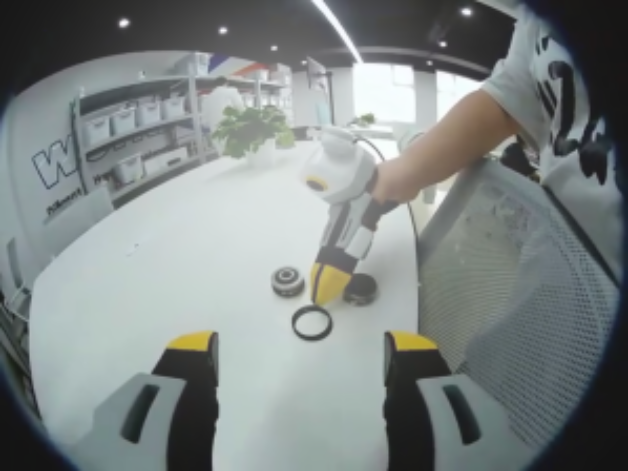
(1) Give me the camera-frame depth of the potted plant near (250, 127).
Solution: ~74.2 centimeters
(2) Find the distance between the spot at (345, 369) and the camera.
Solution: ~17.3 centimeters
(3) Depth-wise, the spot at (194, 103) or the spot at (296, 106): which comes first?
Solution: the spot at (194, 103)
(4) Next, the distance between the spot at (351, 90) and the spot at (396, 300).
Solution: ~592.6 centimeters
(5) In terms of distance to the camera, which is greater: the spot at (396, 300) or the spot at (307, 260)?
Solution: the spot at (307, 260)
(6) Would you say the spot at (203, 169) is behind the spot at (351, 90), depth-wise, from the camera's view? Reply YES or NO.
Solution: NO
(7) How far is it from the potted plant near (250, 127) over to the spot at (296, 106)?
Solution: ~529.5 centimeters
